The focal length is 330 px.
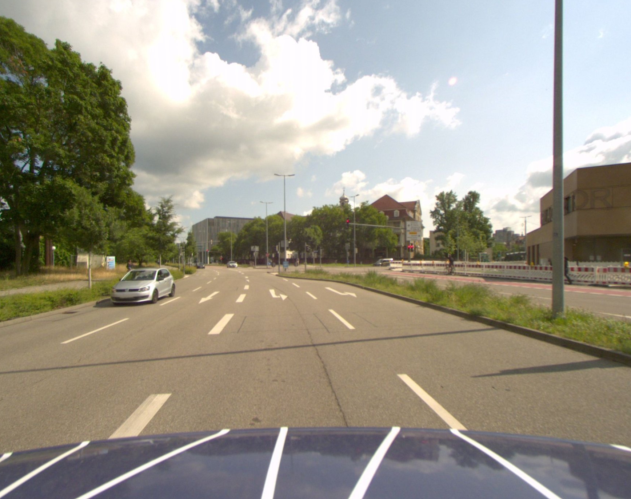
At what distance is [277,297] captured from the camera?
48.5 feet

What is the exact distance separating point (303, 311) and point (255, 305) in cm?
250

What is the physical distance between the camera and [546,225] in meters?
34.5

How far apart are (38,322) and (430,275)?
89.8 feet

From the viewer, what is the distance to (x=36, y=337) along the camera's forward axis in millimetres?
7409

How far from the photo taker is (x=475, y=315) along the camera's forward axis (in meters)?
8.18

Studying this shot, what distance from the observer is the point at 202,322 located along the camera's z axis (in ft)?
30.1

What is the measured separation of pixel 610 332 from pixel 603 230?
2223 cm

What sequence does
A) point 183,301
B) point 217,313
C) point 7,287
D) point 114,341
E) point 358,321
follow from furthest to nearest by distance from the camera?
point 7,287
point 183,301
point 217,313
point 358,321
point 114,341

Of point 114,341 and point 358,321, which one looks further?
point 358,321

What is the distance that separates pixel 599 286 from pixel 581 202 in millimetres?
7725

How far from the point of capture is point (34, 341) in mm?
7041

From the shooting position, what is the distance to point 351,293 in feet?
52.2

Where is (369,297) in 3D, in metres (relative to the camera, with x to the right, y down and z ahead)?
(2.19, 2.06, 14.39)

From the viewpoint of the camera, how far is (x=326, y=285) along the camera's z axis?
804 inches

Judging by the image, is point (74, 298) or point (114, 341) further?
point (74, 298)

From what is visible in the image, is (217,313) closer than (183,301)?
Yes

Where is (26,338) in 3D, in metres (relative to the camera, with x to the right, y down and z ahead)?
(-7.02, 2.16, 7.28)

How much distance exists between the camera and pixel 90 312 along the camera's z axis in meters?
11.4

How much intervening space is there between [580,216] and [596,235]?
60.4 inches

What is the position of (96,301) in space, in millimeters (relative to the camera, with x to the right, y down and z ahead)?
(-9414, 2227, 13194)

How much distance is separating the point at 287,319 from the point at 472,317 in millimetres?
4665

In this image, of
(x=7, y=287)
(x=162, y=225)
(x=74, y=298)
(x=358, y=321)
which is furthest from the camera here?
(x=162, y=225)
